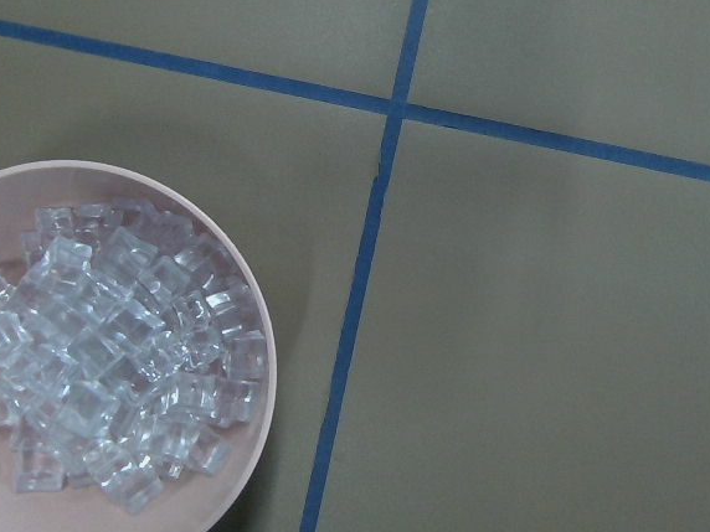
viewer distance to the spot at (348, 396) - 14.5 inches
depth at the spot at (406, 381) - 14.5 inches
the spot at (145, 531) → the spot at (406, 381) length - 6.7 inches
